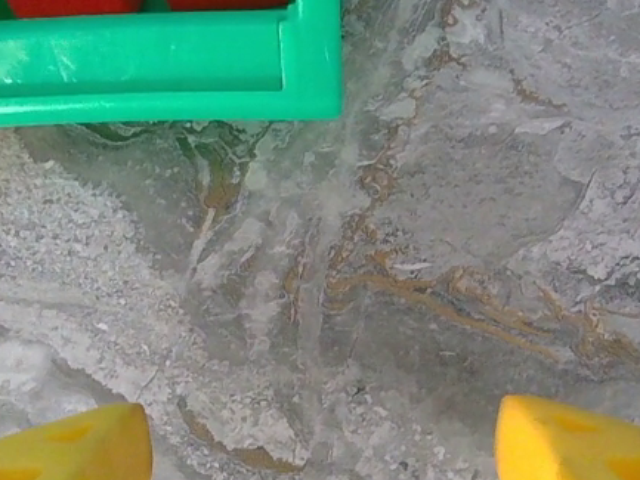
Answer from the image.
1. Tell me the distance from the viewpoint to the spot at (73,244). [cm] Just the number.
18.2
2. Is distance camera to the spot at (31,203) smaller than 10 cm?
No
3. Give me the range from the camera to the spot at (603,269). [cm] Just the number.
16.3
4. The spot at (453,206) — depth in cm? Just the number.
17.1
